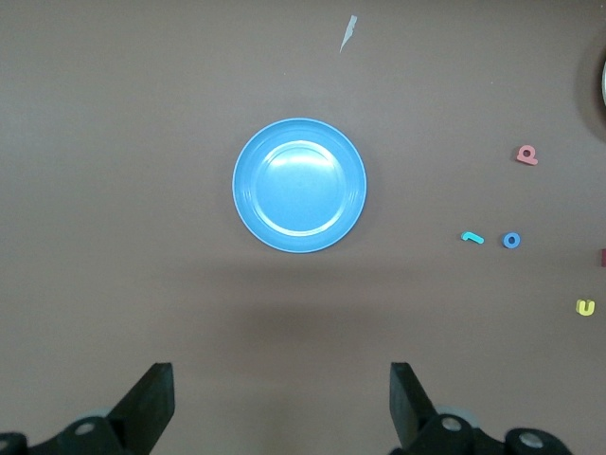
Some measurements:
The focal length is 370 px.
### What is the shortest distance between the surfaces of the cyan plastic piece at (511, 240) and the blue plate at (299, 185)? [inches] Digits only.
8.9

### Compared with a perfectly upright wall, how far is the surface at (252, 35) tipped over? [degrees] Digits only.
90

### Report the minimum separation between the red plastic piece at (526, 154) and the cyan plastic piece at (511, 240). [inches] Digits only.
4.1

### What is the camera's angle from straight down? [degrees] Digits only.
6

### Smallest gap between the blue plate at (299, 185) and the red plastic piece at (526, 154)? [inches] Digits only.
9.0

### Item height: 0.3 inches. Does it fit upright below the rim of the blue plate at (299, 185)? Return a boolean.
True

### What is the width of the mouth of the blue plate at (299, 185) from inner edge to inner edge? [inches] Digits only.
7.3

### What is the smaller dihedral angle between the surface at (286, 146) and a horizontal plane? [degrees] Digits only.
6

